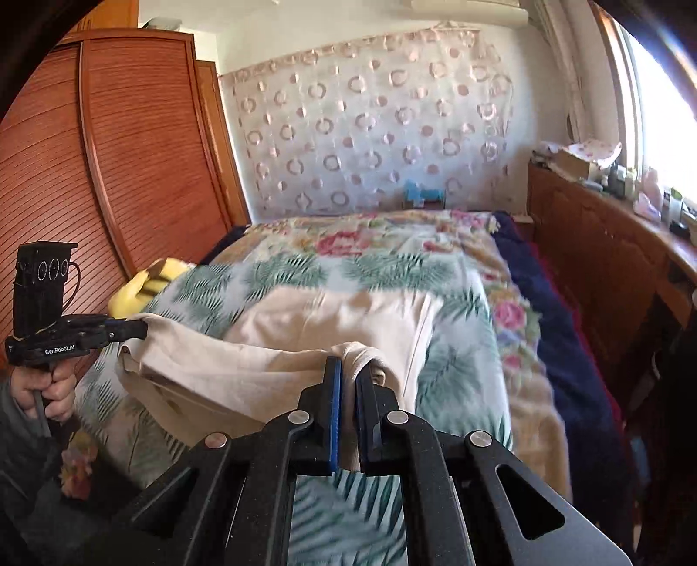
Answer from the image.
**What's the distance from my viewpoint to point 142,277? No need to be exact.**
I'd say 658 millimeters.

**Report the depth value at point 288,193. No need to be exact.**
2166 millimeters.

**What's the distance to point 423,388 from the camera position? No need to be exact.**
Estimated at 241 millimeters.

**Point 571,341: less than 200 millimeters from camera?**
no

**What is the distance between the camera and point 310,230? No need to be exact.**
The depth is 1377 millimeters.

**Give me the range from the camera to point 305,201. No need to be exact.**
2180 millimeters, roughly.

